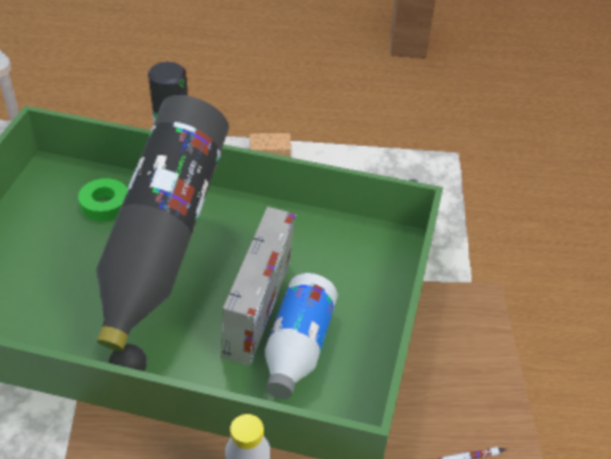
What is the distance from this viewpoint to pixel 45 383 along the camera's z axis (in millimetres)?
911

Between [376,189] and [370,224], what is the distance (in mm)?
54

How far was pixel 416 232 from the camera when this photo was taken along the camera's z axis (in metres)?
1.14

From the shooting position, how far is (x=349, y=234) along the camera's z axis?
44.41 inches

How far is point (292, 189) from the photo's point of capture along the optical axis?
1156mm

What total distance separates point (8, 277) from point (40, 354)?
212 mm

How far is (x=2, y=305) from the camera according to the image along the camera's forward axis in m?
1.01

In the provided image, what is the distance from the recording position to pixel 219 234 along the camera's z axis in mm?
1119

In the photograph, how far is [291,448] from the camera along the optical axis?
2.867 feet

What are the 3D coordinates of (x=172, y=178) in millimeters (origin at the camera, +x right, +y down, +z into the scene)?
(-153, -58, 957)

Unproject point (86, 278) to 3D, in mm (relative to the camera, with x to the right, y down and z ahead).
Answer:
(-279, 63, 1051)

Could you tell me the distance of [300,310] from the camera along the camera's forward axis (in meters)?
0.94

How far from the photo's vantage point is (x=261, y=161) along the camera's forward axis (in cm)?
113.6

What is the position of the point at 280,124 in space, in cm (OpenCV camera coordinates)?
(-8.3, -34.0, 272.8)

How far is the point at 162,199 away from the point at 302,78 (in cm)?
204.7
